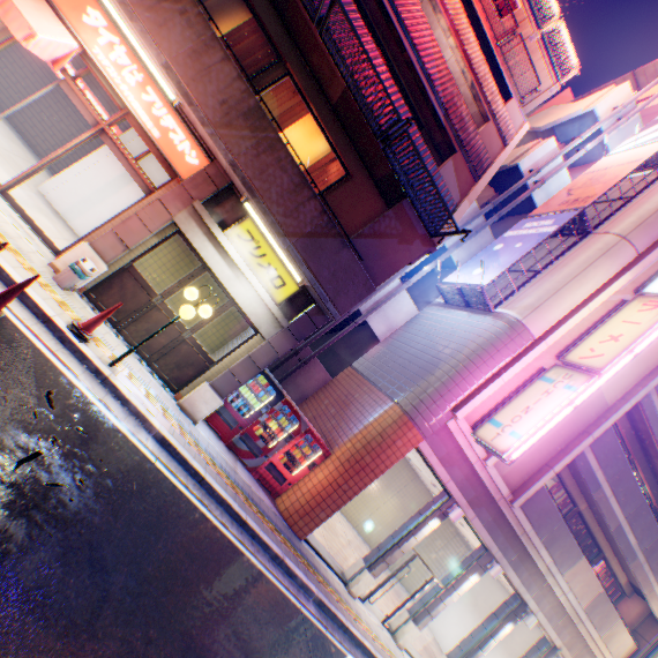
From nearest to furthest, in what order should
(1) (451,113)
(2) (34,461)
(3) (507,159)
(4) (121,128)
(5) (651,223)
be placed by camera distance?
(2) (34,461), (1) (451,113), (5) (651,223), (4) (121,128), (3) (507,159)

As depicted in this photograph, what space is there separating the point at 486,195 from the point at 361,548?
61.9 ft

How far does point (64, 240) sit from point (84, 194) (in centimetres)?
195

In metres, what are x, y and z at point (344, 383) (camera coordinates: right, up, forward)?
(0.59, -2.10, 14.13)

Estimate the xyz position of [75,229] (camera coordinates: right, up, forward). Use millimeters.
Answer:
(-7324, 2881, 10680)

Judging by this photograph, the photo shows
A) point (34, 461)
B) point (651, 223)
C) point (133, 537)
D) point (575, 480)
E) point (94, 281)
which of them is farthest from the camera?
point (575, 480)

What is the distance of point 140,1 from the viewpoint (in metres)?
6.66

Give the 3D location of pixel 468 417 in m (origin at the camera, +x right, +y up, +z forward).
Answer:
(4.18, -2.66, 11.09)

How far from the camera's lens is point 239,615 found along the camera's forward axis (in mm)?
5843

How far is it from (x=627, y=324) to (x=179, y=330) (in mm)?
12379

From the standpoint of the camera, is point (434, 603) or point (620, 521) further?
point (620, 521)

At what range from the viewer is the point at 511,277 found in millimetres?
13415

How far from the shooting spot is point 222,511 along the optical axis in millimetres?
7670

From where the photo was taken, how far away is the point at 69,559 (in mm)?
3881

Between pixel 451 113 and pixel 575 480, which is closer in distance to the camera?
pixel 451 113

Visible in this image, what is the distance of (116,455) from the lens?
578 centimetres

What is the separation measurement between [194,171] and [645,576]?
2103 cm

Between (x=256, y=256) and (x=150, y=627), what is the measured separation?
6885mm

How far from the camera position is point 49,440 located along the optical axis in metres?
4.74

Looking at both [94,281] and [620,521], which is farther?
[620,521]

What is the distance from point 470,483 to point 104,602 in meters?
10.4

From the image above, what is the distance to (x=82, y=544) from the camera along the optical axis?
4.14 meters

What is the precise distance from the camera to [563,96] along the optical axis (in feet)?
86.9
